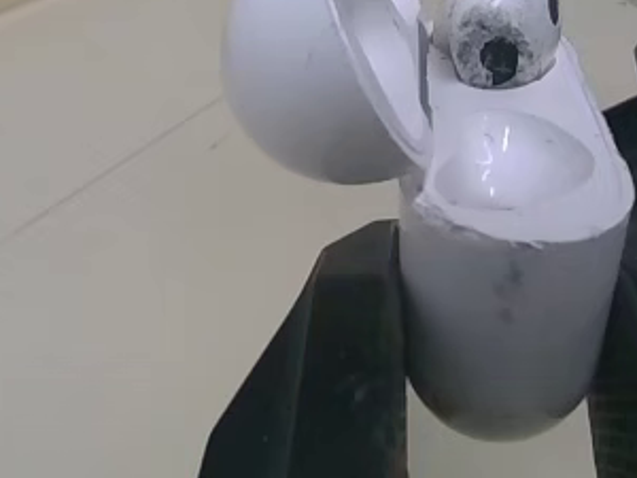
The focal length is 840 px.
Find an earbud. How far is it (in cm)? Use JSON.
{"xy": [500, 22], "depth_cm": 7.8}
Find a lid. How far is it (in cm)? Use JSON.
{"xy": [325, 39], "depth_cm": 6.5}
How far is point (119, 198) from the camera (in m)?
0.298
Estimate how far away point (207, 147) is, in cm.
32.9
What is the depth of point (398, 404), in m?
0.064
